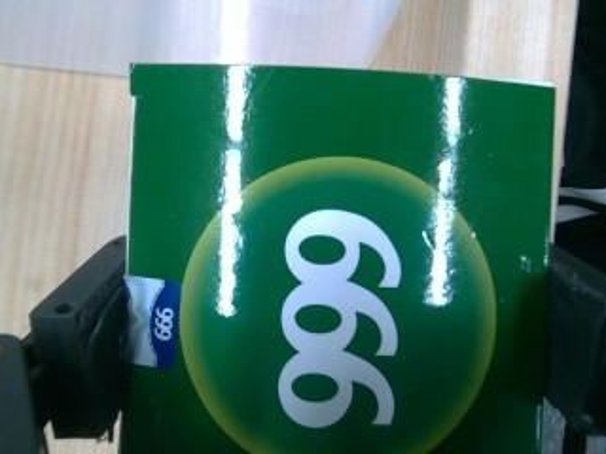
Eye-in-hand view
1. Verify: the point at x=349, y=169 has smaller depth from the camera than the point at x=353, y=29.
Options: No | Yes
Yes
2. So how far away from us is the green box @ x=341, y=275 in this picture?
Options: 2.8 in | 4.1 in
2.8 in
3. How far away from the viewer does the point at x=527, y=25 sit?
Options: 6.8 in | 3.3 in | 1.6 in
6.8 in
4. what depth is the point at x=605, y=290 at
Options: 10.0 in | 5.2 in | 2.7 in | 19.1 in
2.7 in
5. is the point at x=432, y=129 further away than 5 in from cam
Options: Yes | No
No
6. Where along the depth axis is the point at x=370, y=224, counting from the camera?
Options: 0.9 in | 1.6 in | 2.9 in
2.9 in
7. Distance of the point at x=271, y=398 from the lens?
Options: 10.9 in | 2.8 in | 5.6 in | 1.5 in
2.8 in
